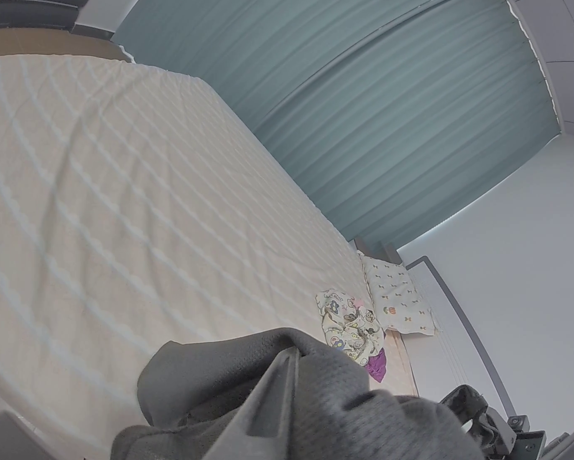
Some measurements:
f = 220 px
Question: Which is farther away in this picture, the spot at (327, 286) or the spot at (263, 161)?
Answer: The spot at (263, 161) is deeper.

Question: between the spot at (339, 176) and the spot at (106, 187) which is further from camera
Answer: the spot at (339, 176)

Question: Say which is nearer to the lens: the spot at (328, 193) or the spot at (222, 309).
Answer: That would be the spot at (222, 309).

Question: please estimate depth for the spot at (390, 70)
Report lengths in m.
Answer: 1.282m, roughly.

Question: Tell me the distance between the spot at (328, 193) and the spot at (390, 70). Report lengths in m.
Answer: 1.090m

